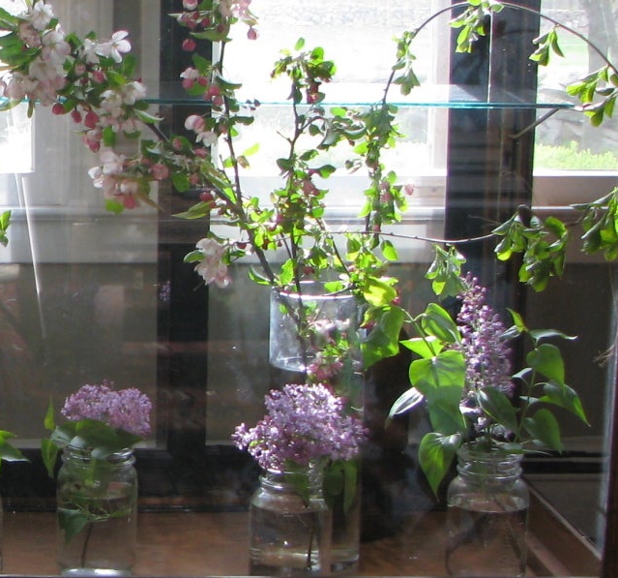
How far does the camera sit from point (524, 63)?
4.48 feet

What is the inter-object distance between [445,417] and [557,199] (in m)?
0.27

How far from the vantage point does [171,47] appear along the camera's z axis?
4.37 feet

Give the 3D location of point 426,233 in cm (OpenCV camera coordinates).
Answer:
(13, -6, 138)

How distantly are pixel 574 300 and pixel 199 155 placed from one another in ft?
1.39

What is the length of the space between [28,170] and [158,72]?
17 centimetres

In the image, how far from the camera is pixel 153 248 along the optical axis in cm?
136

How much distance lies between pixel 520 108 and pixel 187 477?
1.77 ft

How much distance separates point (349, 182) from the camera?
4.49 ft

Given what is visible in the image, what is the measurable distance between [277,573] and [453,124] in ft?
1.71

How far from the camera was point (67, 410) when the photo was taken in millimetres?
1382

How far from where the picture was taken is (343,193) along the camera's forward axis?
54.0 inches

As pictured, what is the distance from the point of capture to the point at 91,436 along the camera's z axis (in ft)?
4.54

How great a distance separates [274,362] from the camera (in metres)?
1.38

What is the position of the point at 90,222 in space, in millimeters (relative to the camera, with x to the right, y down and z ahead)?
(-236, -72, 1354)

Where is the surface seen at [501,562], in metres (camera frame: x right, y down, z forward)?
(0.21, 0.30, 1.40)

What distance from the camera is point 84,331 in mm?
1375

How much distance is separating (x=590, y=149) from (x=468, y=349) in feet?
0.83
